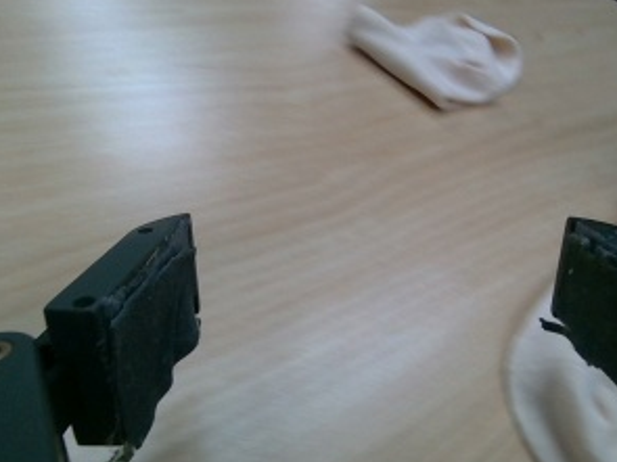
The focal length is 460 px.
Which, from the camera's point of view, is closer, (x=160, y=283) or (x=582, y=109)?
(x=160, y=283)

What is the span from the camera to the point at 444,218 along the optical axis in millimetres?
193

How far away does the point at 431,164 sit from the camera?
217mm

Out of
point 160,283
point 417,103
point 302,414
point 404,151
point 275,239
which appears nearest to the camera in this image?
point 160,283

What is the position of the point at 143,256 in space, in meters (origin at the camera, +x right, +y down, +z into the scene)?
(-0.028, 0.004, 0.079)

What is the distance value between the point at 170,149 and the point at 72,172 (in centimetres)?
3.7

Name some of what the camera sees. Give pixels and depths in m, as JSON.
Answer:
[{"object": "flat beige sock", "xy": [557, 400], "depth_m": 0.144}]

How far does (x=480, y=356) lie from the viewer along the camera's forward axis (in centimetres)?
15.0

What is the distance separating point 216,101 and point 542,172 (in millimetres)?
170

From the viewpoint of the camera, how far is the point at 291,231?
171 millimetres

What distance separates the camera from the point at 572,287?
8.9 cm

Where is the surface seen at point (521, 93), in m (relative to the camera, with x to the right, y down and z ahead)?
(0.140, -0.091, 0.290)

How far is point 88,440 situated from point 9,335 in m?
0.02

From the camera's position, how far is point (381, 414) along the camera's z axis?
130mm

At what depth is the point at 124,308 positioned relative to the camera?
69mm

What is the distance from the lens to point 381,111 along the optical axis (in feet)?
0.79

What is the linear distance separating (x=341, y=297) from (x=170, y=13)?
0.20 meters

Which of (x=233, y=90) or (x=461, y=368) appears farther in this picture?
(x=233, y=90)
